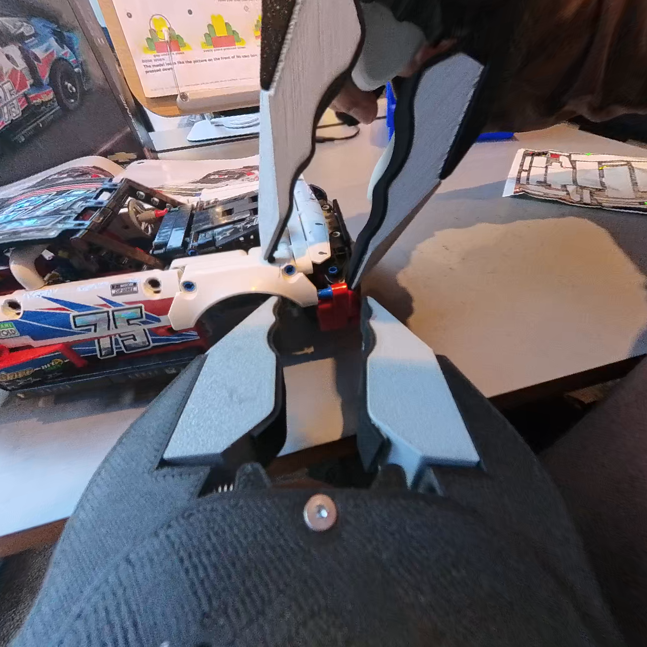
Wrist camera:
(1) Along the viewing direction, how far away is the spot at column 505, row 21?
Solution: 0.101 m from the camera.
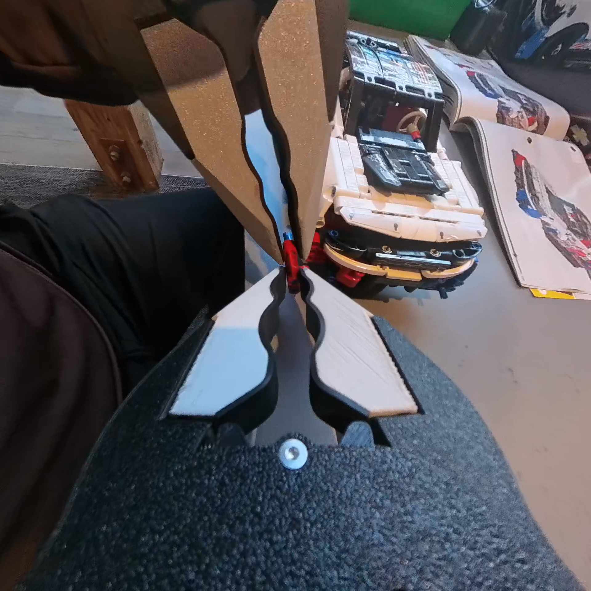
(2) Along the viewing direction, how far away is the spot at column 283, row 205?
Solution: 0.231 m from the camera.
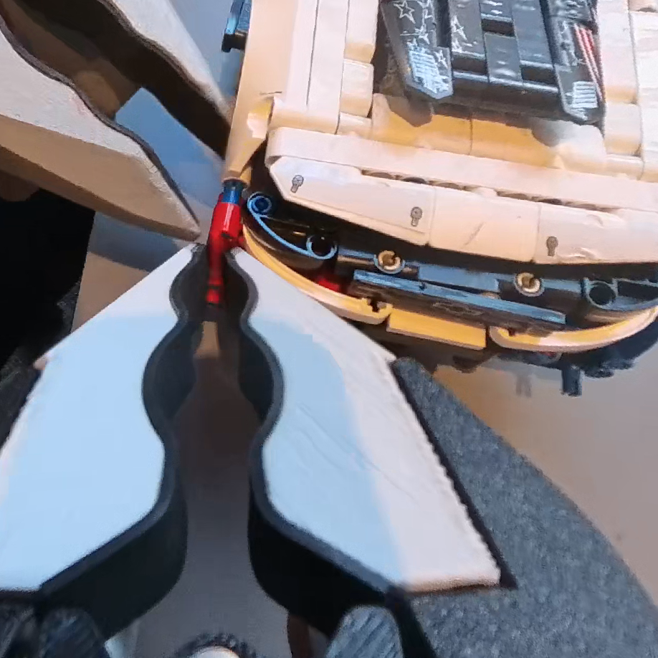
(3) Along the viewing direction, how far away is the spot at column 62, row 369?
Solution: 0.088 m from the camera.
